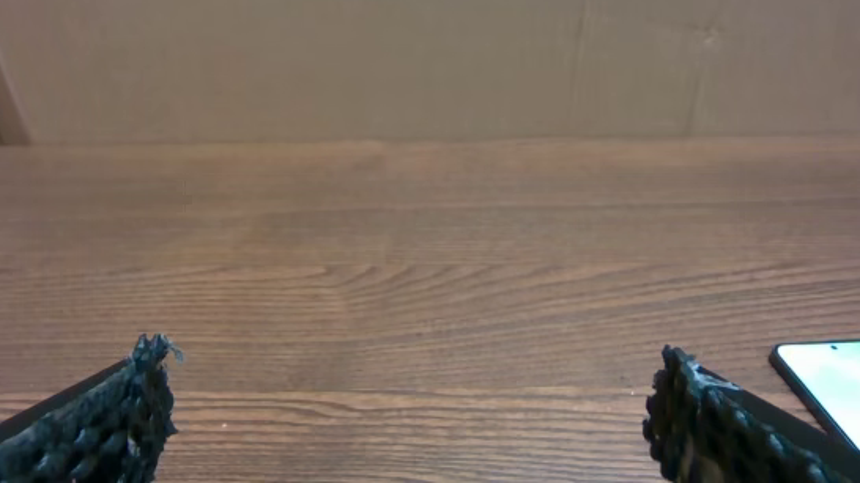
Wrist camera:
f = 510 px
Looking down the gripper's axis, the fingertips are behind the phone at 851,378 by 5.8 inches.
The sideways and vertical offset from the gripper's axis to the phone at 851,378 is 9.8 inches right and 5.8 inches down.
